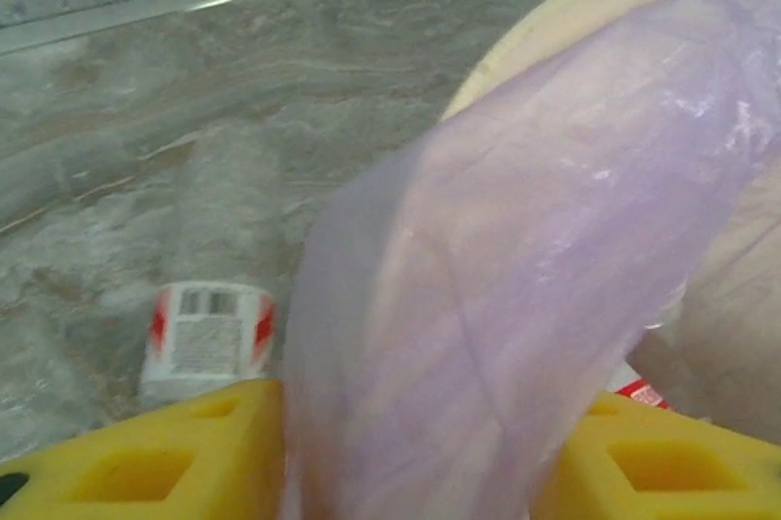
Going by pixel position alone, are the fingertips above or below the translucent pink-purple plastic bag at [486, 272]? Below
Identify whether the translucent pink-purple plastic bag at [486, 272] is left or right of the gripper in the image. Right
